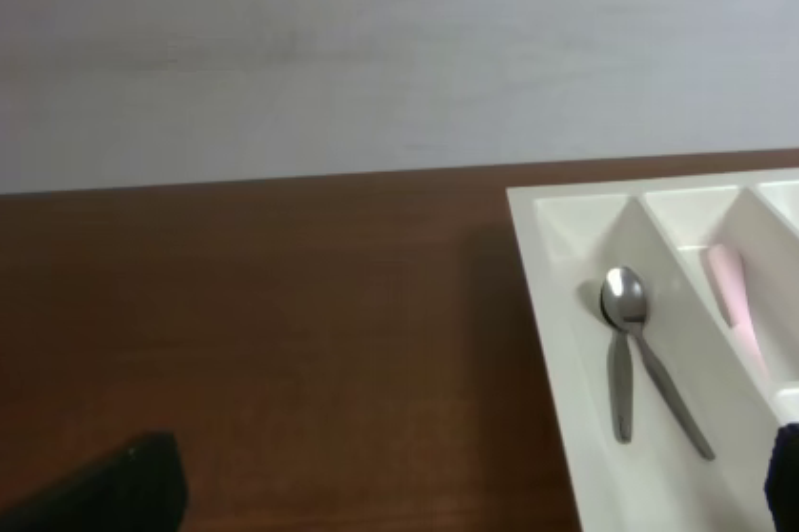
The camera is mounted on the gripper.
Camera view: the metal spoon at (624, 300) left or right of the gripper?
right

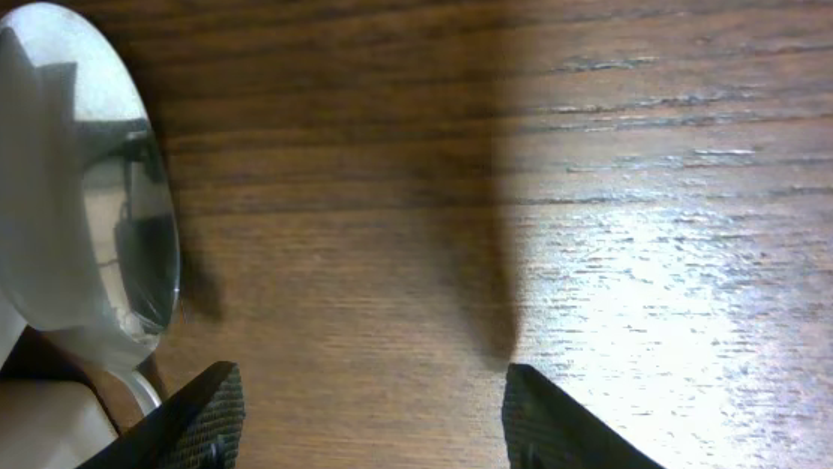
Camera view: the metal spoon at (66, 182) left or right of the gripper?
left

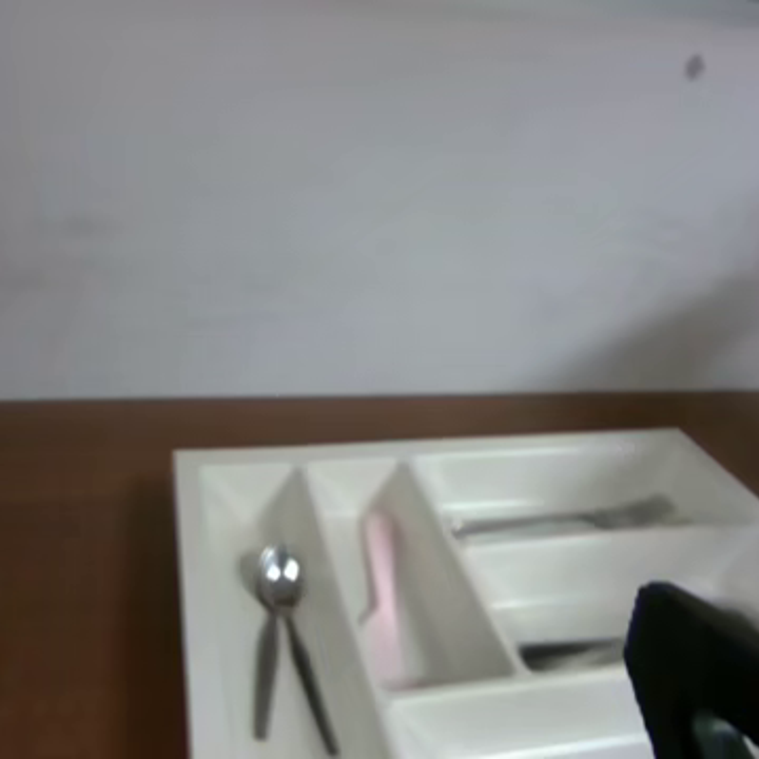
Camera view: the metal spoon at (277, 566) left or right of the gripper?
left

